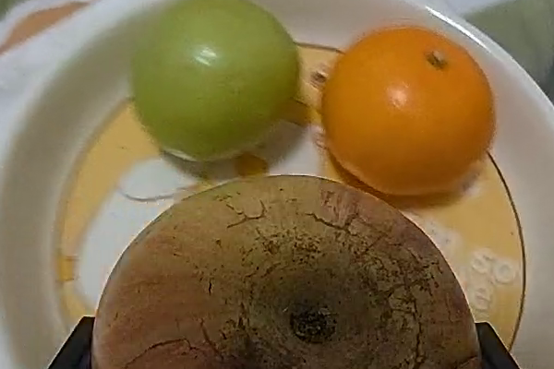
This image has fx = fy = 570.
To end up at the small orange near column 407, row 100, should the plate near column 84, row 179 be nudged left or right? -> Right
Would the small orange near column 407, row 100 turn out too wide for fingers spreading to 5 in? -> No
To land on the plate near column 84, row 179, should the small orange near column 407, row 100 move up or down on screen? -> Down
